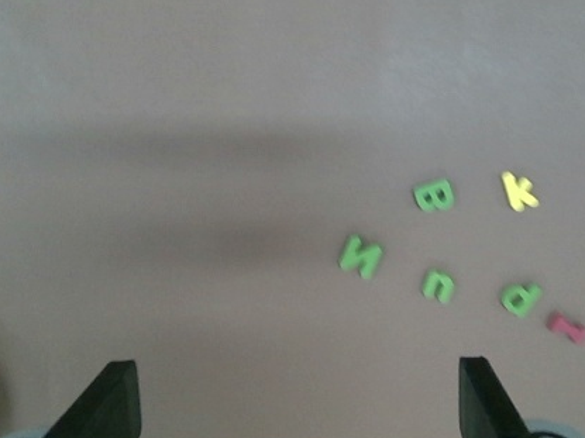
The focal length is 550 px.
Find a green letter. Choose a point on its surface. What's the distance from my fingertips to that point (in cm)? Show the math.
Where the fingertips would meet: at (299, 366), depth ≈ 16.4 cm
Green letter: at (358, 257), depth ≈ 49.2 cm
Ahead = object depth - fingertip depth = 49.2 - 16.4 = 32.8 cm
Right of the fingertips ≈ 3.2 cm
Down from the fingertips ≈ 2.0 cm
Straight-line distance = √(ahead² + right² + down²) = √(32.8² + 3.2² + 2.0²) = 33.0 cm
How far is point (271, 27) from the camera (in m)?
0.475
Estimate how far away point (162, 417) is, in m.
0.518
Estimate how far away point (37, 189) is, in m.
0.497
